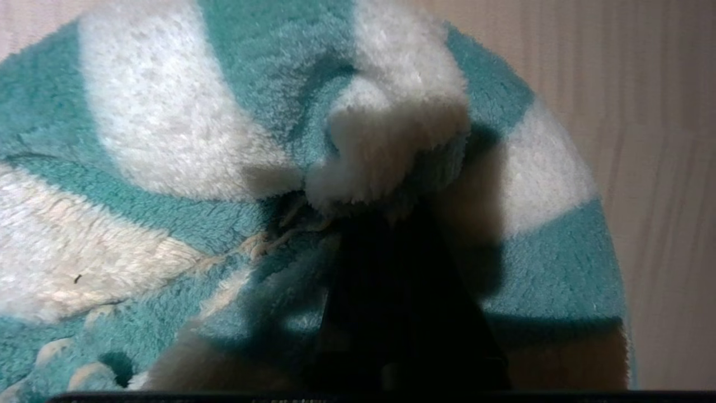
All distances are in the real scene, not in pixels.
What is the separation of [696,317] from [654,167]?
0.064m

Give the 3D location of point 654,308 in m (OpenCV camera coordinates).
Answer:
(0.113, 0.041, 0.136)

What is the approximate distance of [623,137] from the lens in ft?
0.414

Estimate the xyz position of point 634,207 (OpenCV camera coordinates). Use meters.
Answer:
(0.100, 0.002, 0.130)

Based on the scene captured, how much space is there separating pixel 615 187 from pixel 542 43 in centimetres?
5.8

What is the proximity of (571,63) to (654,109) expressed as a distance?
0.119 ft

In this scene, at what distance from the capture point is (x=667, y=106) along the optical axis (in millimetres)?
127

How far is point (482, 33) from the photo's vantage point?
0.382ft

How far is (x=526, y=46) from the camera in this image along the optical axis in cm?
11.8

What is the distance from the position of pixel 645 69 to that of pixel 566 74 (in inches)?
1.17

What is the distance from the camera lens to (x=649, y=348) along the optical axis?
13.9 cm

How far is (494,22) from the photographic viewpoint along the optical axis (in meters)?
0.116

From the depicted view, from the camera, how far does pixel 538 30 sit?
4.65 inches

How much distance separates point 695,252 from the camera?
13.6 centimetres

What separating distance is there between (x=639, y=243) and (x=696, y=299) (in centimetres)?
3.6

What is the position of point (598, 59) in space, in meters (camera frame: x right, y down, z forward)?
(0.082, -0.049, 0.122)

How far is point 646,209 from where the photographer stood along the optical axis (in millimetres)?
131

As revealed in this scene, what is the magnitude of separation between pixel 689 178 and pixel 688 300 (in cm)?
4.8
